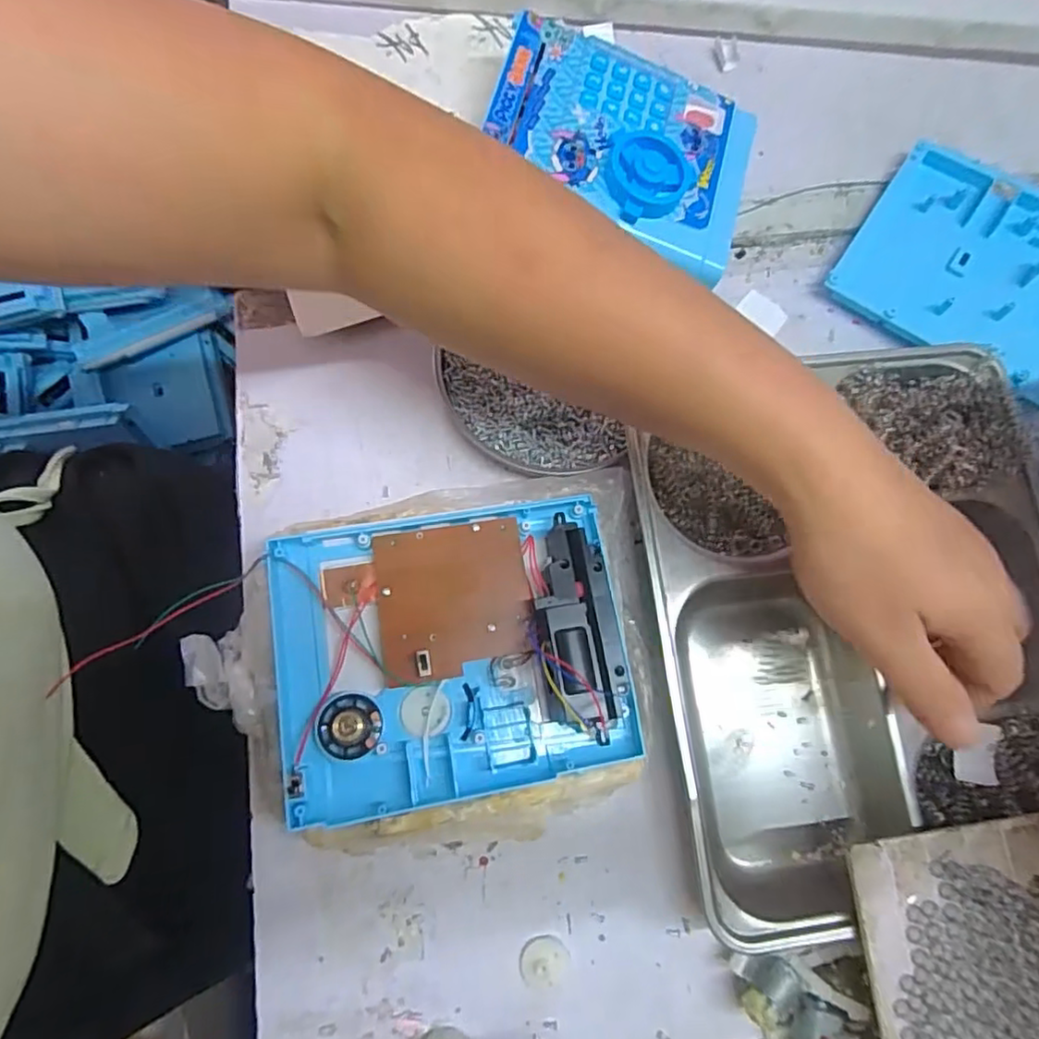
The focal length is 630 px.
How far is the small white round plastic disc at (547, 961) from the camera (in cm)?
30.7
